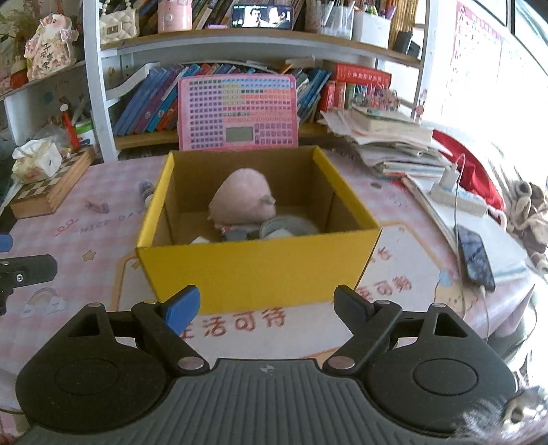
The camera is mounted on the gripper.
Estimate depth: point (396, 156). From the lens, point (396, 156) is about 548 millimetres away.
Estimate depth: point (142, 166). From the lens, point (142, 166) is about 580 millimetres away.
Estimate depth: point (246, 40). From the lens, point (246, 40) is about 584 millimetres away.
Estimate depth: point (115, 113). From the lens, point (115, 113) is about 606 millimetres away.
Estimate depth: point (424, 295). From the lens, point (424, 295) is about 316 millimetres away.
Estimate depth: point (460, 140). From the lens, point (460, 140) is about 923 millimetres away.
